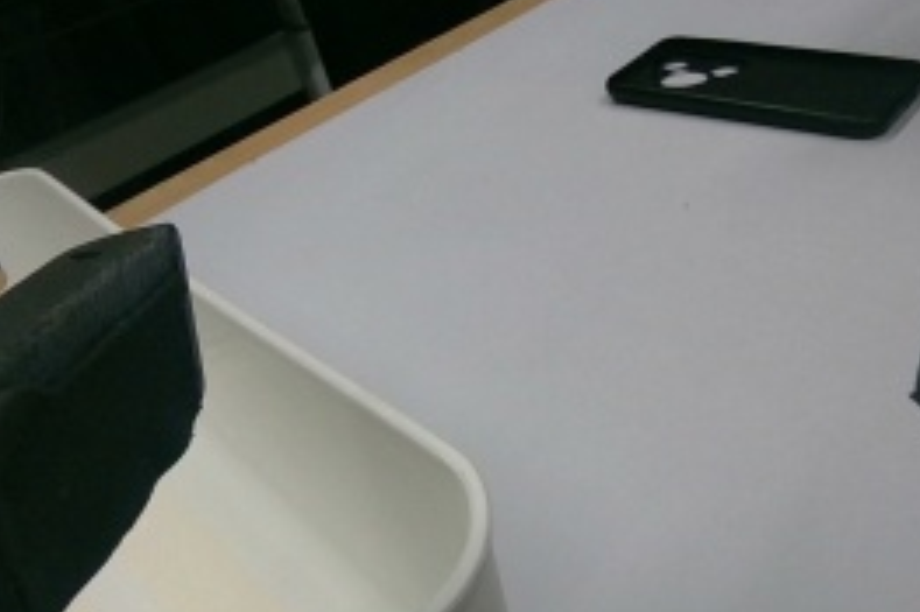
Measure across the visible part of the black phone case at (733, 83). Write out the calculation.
Real size ≈ 17.2 cm
Endpoints: (618, 71), (914, 102)
Size in the image = sqrt((914 - 618)^2 + (102 - 71)^2) = 298 px
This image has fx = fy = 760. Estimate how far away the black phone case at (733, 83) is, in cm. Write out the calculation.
Depth = focal length * real size / size in the image = 760 * 17.2 / 298 = 43.9 cm
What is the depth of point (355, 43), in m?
2.415
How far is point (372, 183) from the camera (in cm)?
44.0
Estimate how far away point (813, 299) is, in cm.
28.4
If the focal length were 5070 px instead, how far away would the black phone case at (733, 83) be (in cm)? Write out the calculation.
Depth = focal length * real size / size in the image = 5070 * 17.2 / 298 = 292.6 cm
